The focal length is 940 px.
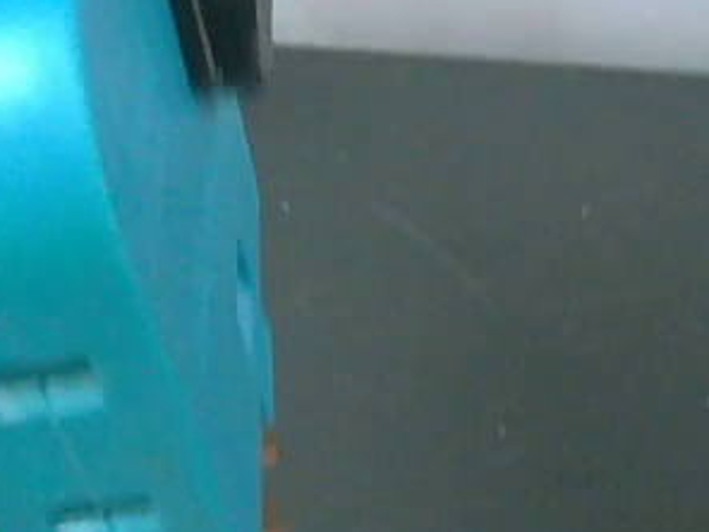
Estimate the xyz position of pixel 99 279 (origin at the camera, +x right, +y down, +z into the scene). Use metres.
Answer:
(-0.014, 0.001, 0.052)

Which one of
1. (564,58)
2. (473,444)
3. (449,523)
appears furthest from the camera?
(564,58)

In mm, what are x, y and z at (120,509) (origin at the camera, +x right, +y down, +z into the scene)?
(-16, 17, 62)

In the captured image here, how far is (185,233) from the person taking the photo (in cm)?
6.9

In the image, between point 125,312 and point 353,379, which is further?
point 353,379

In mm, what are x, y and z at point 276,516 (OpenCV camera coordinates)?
(-25, 79, 290)

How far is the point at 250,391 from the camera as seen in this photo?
0.09 m

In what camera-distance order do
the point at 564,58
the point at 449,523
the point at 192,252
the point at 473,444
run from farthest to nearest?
the point at 564,58, the point at 473,444, the point at 449,523, the point at 192,252

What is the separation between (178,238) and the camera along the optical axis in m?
0.07

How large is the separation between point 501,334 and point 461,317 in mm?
18

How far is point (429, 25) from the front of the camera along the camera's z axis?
0.61m

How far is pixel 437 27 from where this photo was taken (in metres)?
0.61

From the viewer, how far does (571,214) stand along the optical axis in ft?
1.44

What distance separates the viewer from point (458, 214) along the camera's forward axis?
43.2 centimetres

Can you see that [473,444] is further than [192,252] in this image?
Yes

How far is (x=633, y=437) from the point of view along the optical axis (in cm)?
33.0

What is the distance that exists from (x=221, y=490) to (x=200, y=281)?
0.053 feet

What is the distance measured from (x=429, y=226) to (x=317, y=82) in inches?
5.57

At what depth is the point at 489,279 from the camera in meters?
0.40

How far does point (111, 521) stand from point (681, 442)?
0.30 meters

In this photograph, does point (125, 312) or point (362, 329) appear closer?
point (125, 312)

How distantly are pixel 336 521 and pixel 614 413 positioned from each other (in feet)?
0.37

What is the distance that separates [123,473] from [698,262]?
15.54 inches
